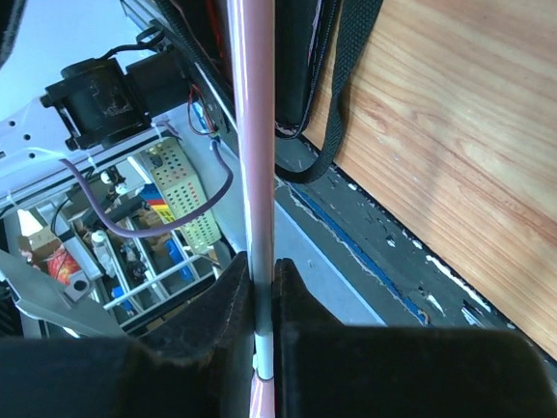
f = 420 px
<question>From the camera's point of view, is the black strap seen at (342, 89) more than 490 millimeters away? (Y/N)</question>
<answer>N.</answer>
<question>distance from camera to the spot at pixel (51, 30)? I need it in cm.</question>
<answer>65.9 centimeters.</answer>
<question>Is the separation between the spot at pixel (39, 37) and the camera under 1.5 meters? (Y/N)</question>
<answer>Y.</answer>
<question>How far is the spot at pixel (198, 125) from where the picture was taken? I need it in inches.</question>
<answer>Somewhere near 22.8 inches.</answer>
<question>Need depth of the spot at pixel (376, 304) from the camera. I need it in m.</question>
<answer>I'd say 0.322 meters.</answer>
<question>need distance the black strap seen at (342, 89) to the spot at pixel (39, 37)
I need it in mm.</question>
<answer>Close to 638 millimeters.</answer>
